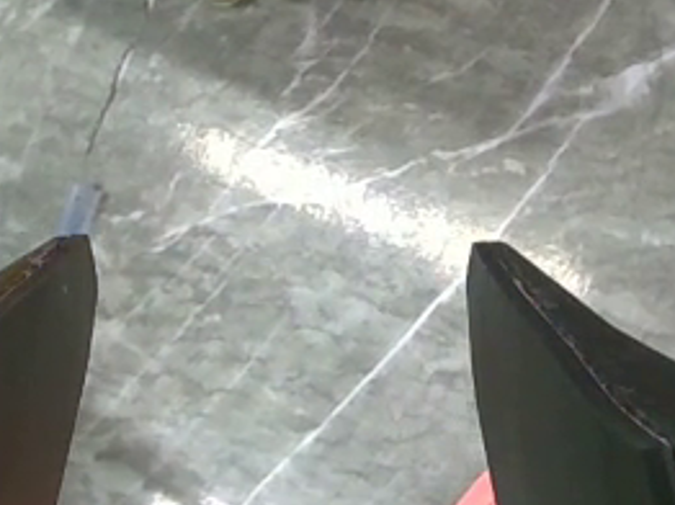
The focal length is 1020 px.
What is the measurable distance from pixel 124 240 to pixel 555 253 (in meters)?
0.194

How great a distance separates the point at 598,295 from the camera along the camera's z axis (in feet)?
1.234

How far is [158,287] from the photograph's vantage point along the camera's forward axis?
1.477ft

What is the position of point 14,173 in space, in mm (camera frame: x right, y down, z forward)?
(-160, -39, 496)

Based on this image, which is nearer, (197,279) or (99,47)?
(197,279)

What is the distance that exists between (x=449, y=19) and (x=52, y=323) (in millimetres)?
318

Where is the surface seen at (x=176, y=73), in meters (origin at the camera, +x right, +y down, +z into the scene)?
(-0.076, -0.084, 0.468)

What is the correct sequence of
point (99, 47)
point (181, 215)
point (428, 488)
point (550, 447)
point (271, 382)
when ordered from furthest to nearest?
point (99, 47) → point (181, 215) → point (271, 382) → point (428, 488) → point (550, 447)

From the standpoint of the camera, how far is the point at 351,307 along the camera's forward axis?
0.413 m

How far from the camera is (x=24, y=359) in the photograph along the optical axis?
0.117m

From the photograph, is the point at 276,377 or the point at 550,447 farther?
the point at 276,377

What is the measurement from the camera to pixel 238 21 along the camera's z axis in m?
0.459

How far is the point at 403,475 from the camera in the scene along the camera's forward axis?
39.3 cm

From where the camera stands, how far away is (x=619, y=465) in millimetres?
78

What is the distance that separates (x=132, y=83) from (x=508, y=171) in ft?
0.622

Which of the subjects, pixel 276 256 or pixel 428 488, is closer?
pixel 428 488

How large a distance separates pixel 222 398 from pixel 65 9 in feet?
0.713

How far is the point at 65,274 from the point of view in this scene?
0.135 meters

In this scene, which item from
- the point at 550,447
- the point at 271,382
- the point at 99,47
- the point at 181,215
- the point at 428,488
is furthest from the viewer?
the point at 99,47

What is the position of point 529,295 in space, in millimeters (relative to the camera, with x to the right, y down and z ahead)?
(22, 5, 119)

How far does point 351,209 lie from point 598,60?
115 mm

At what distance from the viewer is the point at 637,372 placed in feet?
0.315

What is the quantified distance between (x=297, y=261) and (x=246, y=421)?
0.068m
